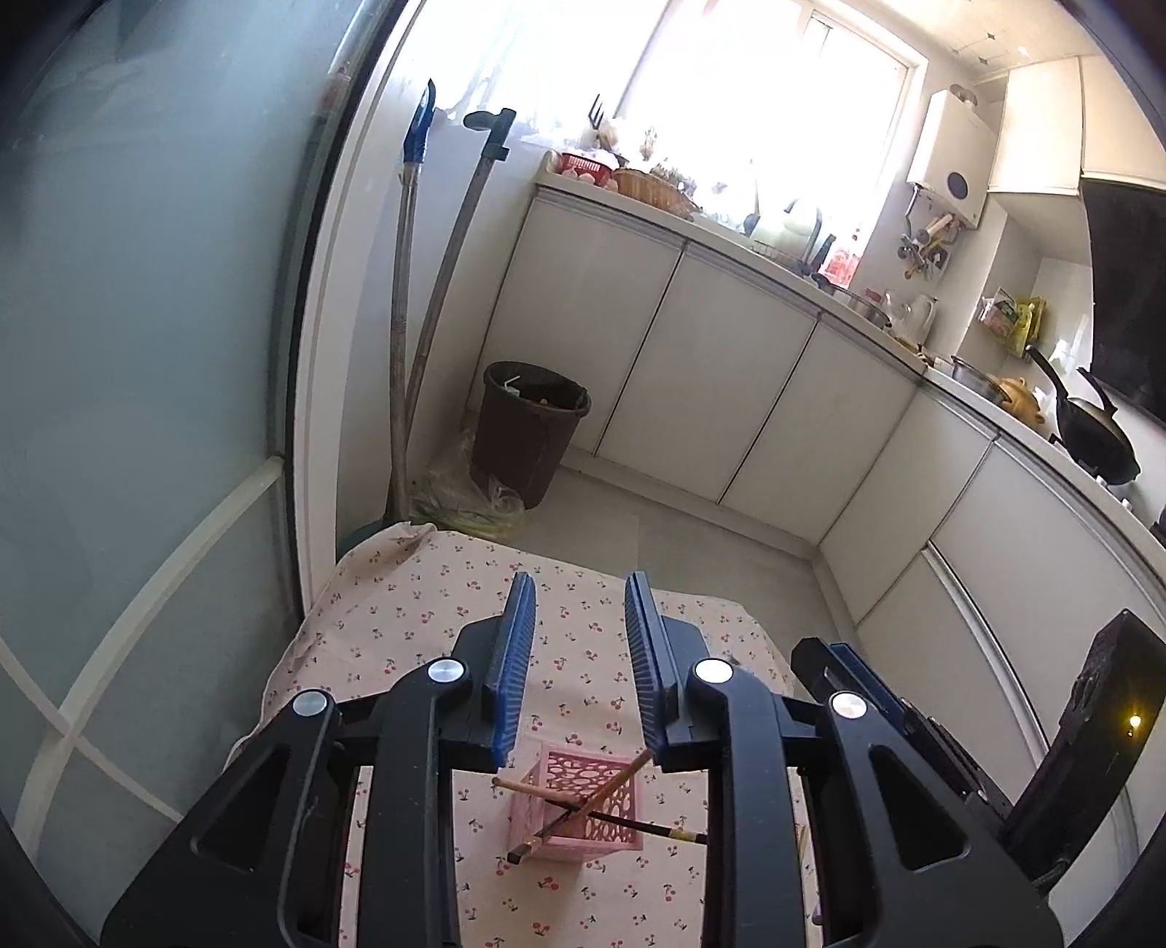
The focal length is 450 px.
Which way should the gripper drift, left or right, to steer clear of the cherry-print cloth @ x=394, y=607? right
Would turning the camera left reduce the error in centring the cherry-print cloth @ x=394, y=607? yes
